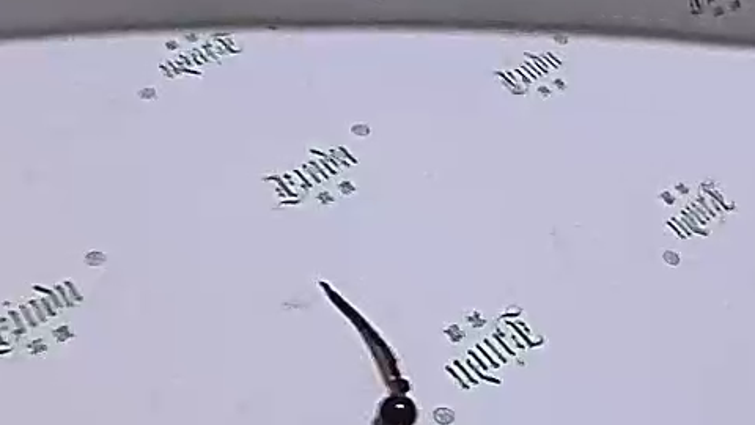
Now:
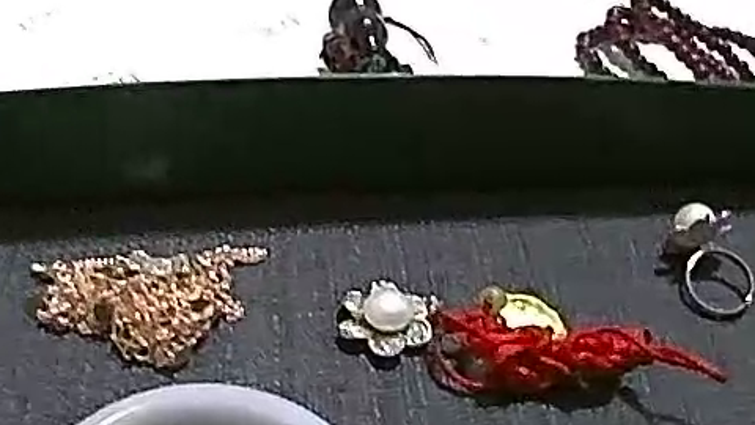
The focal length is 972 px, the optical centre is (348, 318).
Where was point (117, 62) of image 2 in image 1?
out of view
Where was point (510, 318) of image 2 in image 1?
out of view
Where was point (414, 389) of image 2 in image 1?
out of view
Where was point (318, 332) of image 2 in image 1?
out of view
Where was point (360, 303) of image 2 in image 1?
out of view
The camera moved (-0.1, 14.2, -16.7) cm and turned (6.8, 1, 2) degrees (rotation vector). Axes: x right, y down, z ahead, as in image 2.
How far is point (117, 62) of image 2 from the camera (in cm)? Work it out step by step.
Match in image 1: out of view, so can't triangulate
Estimated depth ≈ 27.9 cm
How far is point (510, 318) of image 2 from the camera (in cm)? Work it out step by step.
Match in image 1: out of view, so can't triangulate
Estimated depth ≈ 21.2 cm
